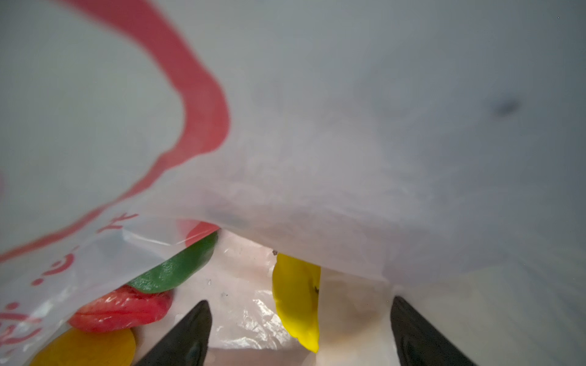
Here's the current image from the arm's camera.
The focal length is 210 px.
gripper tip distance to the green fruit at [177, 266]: 10 cm
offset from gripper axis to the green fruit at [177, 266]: 8 cm left and 2 cm down
